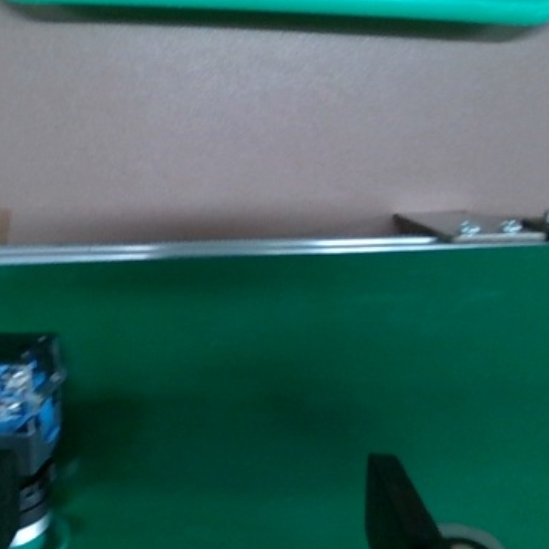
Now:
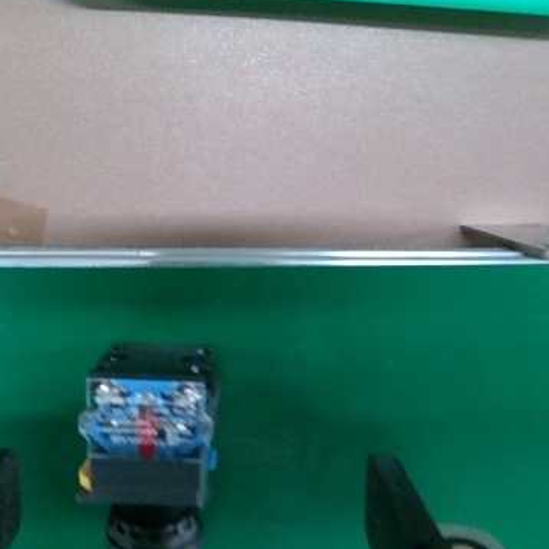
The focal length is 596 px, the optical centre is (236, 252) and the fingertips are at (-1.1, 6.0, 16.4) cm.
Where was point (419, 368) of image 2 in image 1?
[344, 346]
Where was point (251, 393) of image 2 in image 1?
[191, 370]
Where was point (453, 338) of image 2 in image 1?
[372, 317]
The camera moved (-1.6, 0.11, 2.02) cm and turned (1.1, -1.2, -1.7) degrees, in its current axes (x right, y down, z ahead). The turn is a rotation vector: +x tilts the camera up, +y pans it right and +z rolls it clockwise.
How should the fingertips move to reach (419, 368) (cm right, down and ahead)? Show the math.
In image 1: (344, 346)
Lens distortion: small
Corrected for the turn = (344, 346) rotated by (-1.1, 1.2, 1.7) degrees = (354, 362)
Shift in x = 354 - 419 = -65 px
Pixels from centre = 354 - 236 = 118 px
Depth = (focal length * move right - pixels from centre * move ahead) / shift = (596 * (-1.6) - 118 * 2.02) / (-65) = (-953.6 - 238.36) / (-65) = -1191.96 / (-65) = 18.3 cm
Right of the camera = (x - centre x) * depth / focal length = (419 - 236) * 18.3 / 596 = 5.6 cm
Down from the camera = (y - centre y) * depth / focal length = (368 - 252) * 18.3 / 596 = 3.6 cm
From the fingertips = (right, down, depth) - fingertips = (5.6, 3.6, 18.3) - (-1.1, 6.0, 16.4) = (6.7, -2.4, 1.9) cm
Would the fingertips close on that exact spot? no
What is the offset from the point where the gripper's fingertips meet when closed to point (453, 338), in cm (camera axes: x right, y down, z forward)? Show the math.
In image 1: (372, 317)
Lens distortion: small
Corrected for the turn = (372, 317) rotated by (-1.1, 1.2, 1.7) degrees = (383, 333)
Shift in x = 383 - 453 = -70 px
Pixels from centre = 383 - 236 = 147 px
Depth = (focal length * move right - pixels from centre * move ahead) / shift = (596 * (-1.6) - 147 * 2.02) / (-70) = (-953.6 - 296.94) / (-70) = -1250.54 / (-70) = 17.9 cm
Right of the camera = (x - centre x) * depth / focal length = (453 - 236) * 17.9 / 596 = 6.5 cm
Down from the camera = (y - centre y) * depth / focal length = (338 - 252) * 17.9 / 596 = 2.6 cm
From the fingertips = (right, down, depth) - fingertips = (6.5, 2.6, 17.9) - (-1.1, 6.0, 16.4) = (7.6, -3.4, 1.5) cm
Would the fingertips close on that exact spot? no
